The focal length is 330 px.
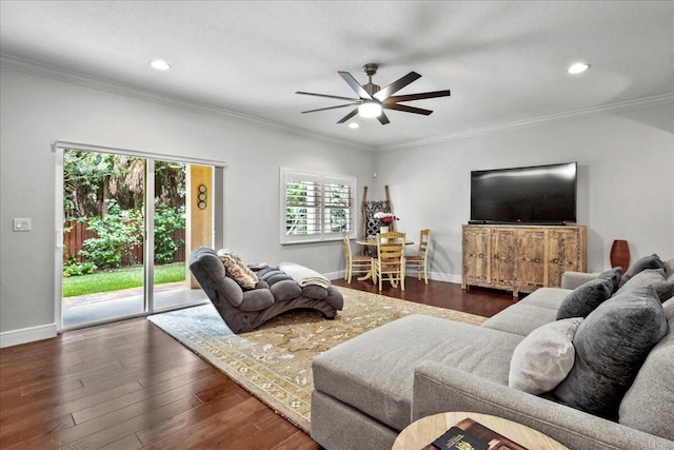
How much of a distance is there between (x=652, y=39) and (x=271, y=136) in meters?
4.58

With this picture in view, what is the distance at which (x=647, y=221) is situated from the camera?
14.4 ft

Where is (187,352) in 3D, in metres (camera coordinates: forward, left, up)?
(2.99, 1.35, -1.15)

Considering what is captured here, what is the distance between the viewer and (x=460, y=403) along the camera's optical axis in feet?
3.66

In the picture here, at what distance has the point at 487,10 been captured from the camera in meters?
2.46

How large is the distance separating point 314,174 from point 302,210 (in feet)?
2.35

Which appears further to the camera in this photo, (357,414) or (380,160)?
(380,160)

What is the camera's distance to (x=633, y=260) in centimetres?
445

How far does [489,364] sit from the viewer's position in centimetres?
161

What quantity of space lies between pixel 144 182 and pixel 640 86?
6106 millimetres

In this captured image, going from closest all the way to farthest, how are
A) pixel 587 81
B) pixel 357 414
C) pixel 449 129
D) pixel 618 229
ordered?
pixel 357 414
pixel 587 81
pixel 618 229
pixel 449 129

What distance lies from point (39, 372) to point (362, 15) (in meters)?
3.76

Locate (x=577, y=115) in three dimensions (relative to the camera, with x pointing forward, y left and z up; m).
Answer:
(4.87, -3.54, 1.61)

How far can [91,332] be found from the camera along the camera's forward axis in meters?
3.53

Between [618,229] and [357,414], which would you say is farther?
[618,229]

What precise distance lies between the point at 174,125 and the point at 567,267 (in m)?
5.65

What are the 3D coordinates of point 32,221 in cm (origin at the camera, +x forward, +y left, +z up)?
(333, 307, 3)

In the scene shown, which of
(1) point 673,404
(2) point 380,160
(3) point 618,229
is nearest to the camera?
(1) point 673,404

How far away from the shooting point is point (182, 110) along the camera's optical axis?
4383 mm

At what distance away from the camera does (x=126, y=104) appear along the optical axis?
3920mm

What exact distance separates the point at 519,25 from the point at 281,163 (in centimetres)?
380

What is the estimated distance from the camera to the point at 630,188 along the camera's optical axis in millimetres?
4508
